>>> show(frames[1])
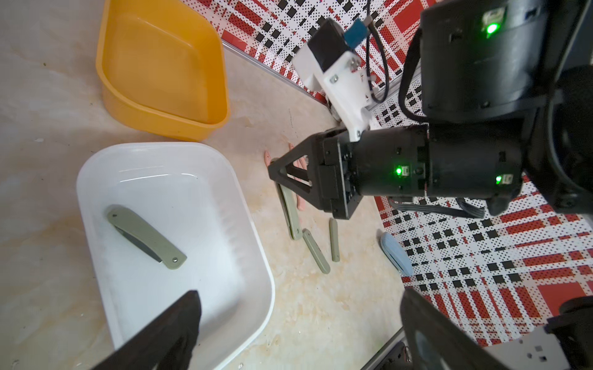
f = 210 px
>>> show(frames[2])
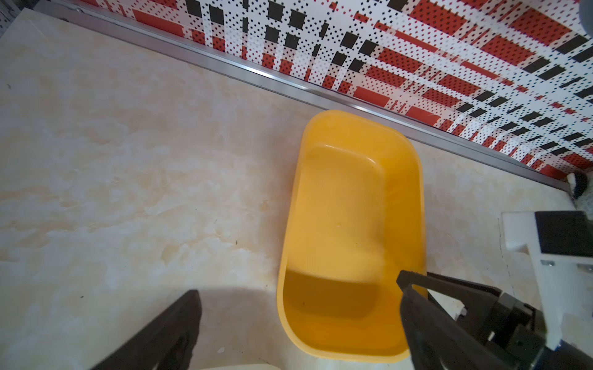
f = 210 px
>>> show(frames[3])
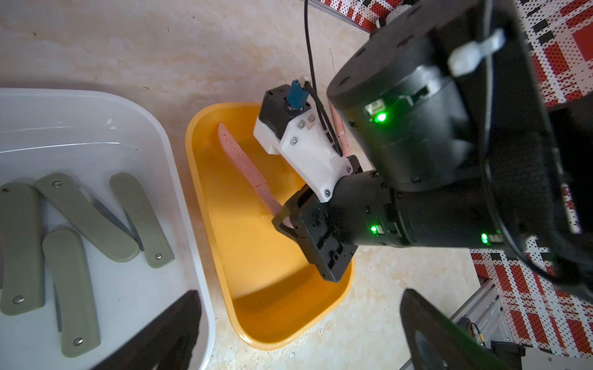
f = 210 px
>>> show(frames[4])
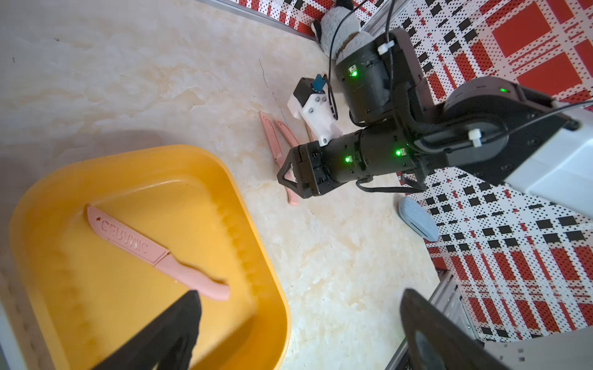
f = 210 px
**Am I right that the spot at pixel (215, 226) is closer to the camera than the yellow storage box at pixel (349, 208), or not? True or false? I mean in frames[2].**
True.

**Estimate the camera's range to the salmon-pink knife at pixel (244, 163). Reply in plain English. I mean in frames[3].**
The salmon-pink knife at pixel (244, 163) has a depth from the camera of 9.7 inches.

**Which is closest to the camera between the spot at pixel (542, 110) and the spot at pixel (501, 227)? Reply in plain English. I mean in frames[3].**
Looking at the spot at pixel (542, 110) and the spot at pixel (501, 227), what sits nearer the lens is the spot at pixel (542, 110).

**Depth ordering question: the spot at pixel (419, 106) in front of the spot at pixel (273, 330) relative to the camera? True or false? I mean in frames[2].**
False.

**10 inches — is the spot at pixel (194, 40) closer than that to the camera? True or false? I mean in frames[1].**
False.

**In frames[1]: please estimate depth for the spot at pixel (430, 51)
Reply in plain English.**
The distance from the camera to the spot at pixel (430, 51) is 4.6 inches.

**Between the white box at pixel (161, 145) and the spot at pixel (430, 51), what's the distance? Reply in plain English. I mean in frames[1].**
The vector from the white box at pixel (161, 145) to the spot at pixel (430, 51) has a length of 11.1 inches.

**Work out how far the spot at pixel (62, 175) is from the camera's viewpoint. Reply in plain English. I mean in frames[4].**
Seen from the camera, the spot at pixel (62, 175) lies at a depth of 6.5 inches.

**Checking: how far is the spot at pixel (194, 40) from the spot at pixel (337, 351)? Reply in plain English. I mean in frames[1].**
The 3D distance between the spot at pixel (194, 40) and the spot at pixel (337, 351) comes to 24.9 inches.

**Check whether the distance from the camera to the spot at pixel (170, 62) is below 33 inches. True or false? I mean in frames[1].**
True.

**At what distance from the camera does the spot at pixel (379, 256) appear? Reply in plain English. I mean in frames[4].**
Looking through the camera, the spot at pixel (379, 256) is about 17.8 inches away.

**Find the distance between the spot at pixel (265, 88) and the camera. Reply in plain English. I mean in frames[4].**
The camera sees the spot at pixel (265, 88) at a depth of 16.1 inches.

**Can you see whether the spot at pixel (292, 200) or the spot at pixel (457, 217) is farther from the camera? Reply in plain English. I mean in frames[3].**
Seen from the camera, of the spot at pixel (292, 200) and the spot at pixel (457, 217) the further one is the spot at pixel (292, 200).

